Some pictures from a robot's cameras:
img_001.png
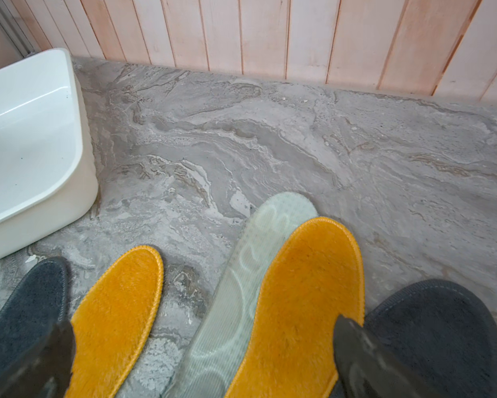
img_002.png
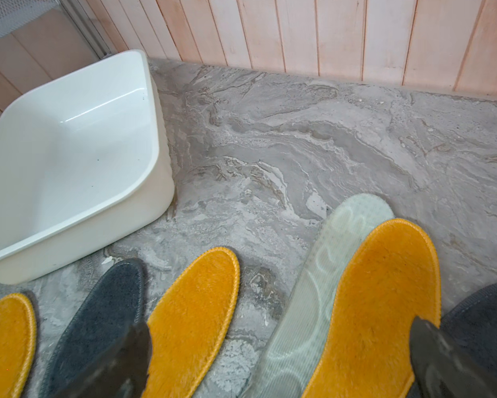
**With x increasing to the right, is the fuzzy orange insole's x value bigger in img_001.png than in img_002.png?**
no

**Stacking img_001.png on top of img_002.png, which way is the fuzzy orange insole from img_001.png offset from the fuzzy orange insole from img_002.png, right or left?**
left

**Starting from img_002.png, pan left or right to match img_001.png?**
right

